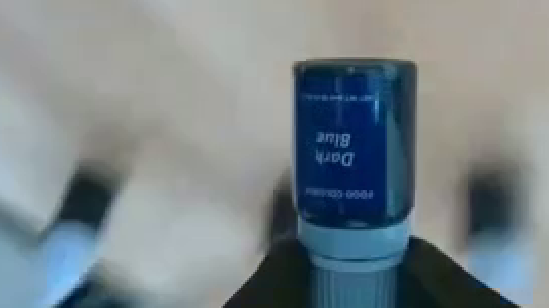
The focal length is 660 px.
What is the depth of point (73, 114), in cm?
20.6
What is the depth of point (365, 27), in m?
0.156
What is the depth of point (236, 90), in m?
0.184
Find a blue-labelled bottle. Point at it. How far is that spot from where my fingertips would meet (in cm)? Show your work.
Where the fingertips would meet: pixel (367, 277), depth ≈ 10.9 cm
Blue-labelled bottle: pixel (353, 94), depth ≈ 8.4 cm
Forward = object depth - fingertip depth = 8.4 - 10.9 = -2.5 cm
Right of the fingertips ≈ -0.4 cm
Down from the fingertips ≈ -2.7 cm
Total distance = √(forward² + right² + down²) = √((-2.5)² + (-0.4)² + (-2.7)²) = 3.7 cm
